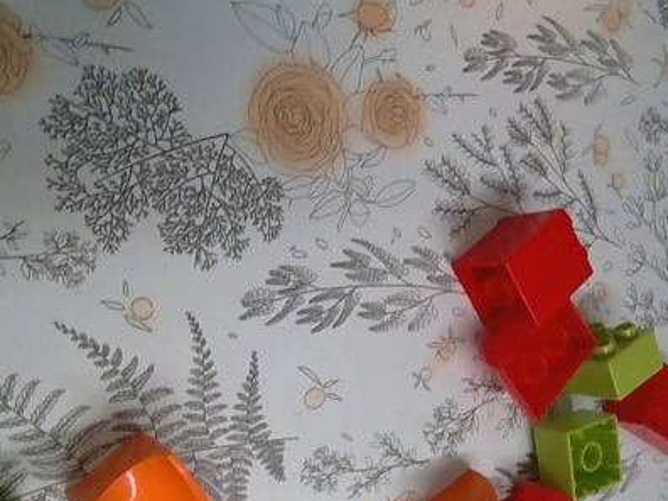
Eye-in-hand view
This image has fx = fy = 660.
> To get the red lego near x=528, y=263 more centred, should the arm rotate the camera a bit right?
Yes
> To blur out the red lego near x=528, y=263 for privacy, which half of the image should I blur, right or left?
Right
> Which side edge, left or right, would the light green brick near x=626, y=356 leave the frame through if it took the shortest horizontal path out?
Right
